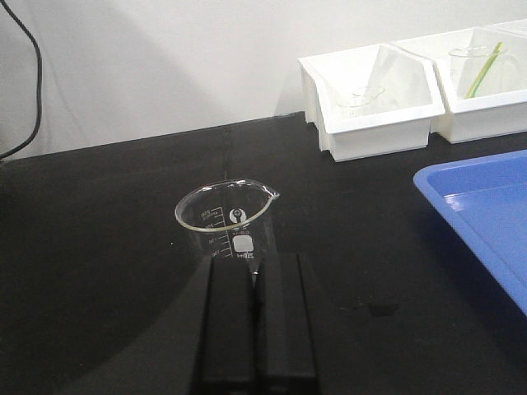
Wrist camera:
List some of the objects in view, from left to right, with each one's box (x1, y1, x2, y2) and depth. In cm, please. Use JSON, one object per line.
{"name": "clear glass beaker", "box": [175, 179, 279, 275], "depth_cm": 36.4}
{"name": "white plastic bin", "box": [299, 44, 445, 161], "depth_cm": 67.4}
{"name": "clear glass beaker", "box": [337, 86, 385, 118], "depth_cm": 72.0}
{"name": "white plastic bin", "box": [392, 27, 527, 142], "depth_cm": 52.2}
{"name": "blue plastic tray", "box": [414, 150, 527, 315], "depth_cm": 42.9}
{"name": "clear glass beaker", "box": [449, 43, 520, 99], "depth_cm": 57.9}
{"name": "green stirring stick", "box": [464, 42, 502, 99], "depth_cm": 59.2}
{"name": "white plastic bin", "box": [490, 19, 527, 35], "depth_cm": 69.0}

